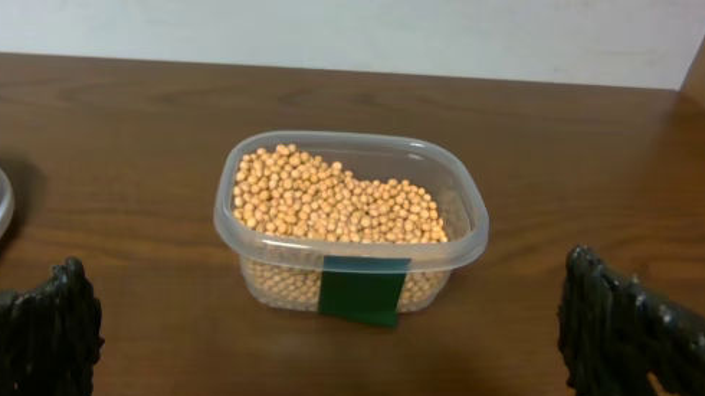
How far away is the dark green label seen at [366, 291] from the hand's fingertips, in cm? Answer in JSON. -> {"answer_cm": 18.3}
